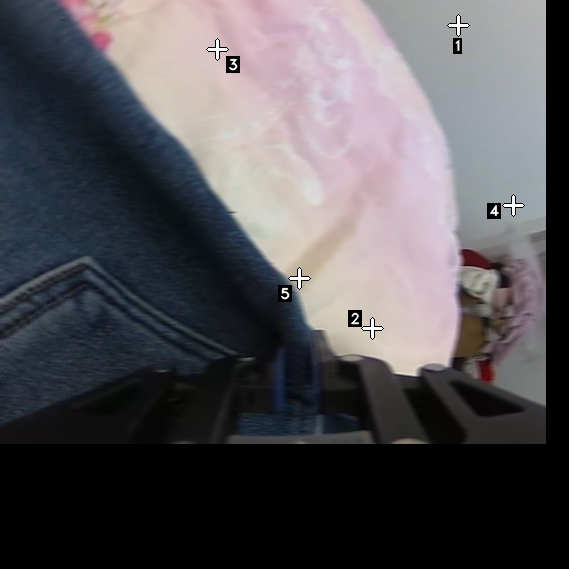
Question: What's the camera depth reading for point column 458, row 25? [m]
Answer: roughly 1.088 m

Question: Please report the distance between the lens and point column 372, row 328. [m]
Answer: roughly 0.192 m

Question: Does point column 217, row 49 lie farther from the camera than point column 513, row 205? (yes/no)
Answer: no

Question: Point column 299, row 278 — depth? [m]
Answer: roughly 0.169 m

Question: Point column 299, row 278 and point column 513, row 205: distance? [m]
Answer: roughly 1.607 m

